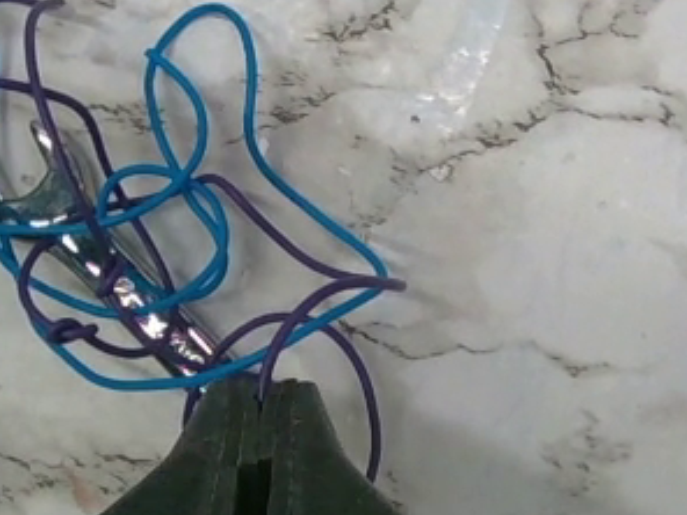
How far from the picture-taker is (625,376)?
17.3cm

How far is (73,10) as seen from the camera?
0.191 metres

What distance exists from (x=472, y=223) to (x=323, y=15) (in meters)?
0.050

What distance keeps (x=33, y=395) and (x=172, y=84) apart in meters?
0.074

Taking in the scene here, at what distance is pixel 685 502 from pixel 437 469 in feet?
0.153

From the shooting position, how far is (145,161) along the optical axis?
189 millimetres

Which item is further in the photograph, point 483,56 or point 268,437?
point 483,56

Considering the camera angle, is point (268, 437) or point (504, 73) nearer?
point (268, 437)

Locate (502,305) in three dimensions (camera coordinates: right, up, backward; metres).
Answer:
(0.030, -0.009, -0.177)

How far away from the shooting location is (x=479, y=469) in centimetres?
17.9

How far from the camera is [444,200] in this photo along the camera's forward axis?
17.8cm

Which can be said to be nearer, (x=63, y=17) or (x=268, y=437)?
(x=268, y=437)

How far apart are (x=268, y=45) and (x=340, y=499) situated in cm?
11.4

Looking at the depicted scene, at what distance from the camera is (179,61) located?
18.7cm

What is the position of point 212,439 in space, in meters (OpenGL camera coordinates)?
(-0.017, -0.023, -0.114)

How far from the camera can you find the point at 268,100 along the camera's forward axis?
0.184 metres

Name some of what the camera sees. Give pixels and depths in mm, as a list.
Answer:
- small silver wrench (93, 270): 188 mm

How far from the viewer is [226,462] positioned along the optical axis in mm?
105
